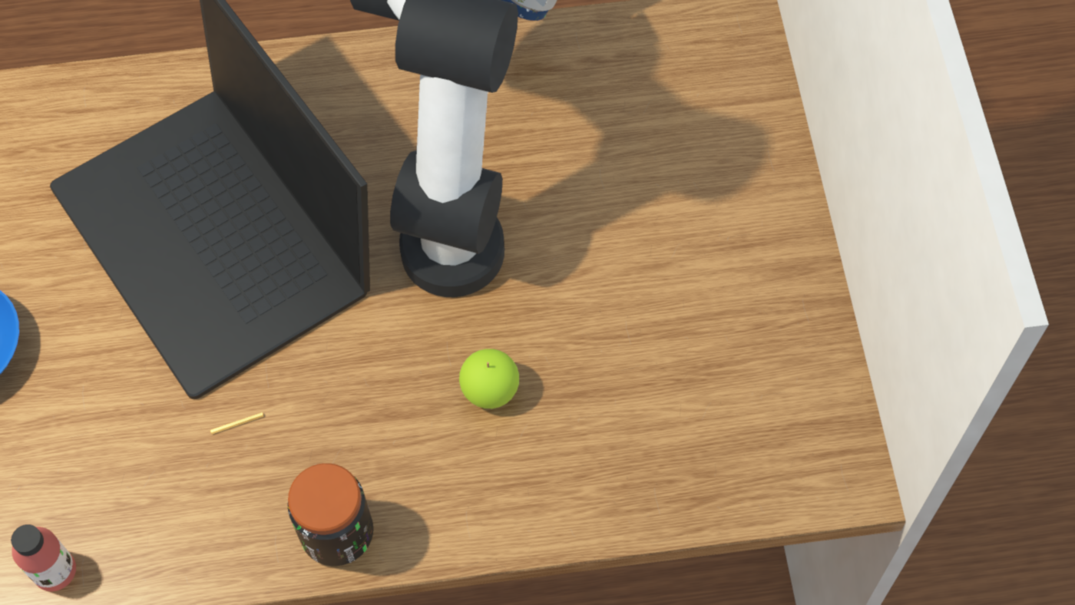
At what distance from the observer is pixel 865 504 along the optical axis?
1763mm

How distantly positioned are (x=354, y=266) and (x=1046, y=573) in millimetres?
1258

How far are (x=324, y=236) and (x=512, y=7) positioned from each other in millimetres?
418

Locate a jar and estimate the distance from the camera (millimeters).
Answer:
[330, 514], 1647 millimeters

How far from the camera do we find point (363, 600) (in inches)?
97.06

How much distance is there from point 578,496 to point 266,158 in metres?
0.571

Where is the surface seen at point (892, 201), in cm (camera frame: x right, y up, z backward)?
(36.6, 10.4, -165.5)

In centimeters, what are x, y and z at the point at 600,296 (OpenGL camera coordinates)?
(7.4, 0.7, -188.6)

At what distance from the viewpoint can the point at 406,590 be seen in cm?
174.2

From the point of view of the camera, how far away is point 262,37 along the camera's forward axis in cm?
296.3

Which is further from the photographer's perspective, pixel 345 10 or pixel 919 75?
pixel 345 10

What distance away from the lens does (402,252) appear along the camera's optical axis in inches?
73.96

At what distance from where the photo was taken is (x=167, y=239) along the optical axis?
191.5cm

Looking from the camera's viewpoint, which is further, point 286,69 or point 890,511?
point 286,69

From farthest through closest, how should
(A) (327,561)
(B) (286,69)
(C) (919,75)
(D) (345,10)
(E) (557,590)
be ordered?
(D) (345,10) → (E) (557,590) → (B) (286,69) → (A) (327,561) → (C) (919,75)

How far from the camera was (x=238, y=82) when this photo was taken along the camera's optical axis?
1.899 m

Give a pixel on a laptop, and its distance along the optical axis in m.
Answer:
(226, 217), 1.927 m

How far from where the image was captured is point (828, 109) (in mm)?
1882

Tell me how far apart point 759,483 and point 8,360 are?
0.855 metres
